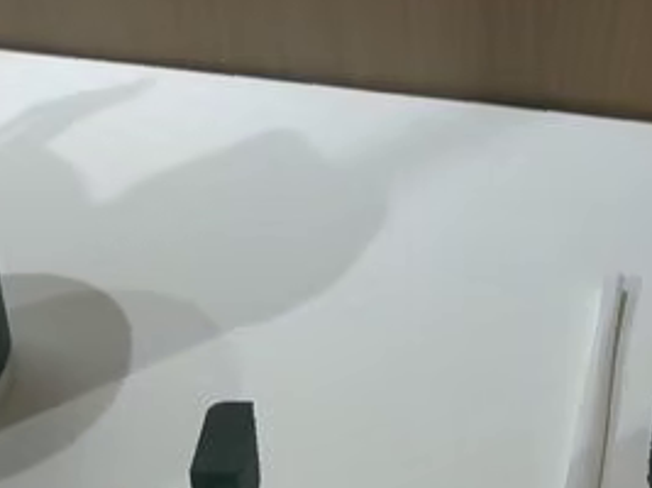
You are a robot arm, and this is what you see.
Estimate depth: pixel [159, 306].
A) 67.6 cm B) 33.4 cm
B
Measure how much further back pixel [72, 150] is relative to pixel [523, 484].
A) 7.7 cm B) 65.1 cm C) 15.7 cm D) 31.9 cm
C
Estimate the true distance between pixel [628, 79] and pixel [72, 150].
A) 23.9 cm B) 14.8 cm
A
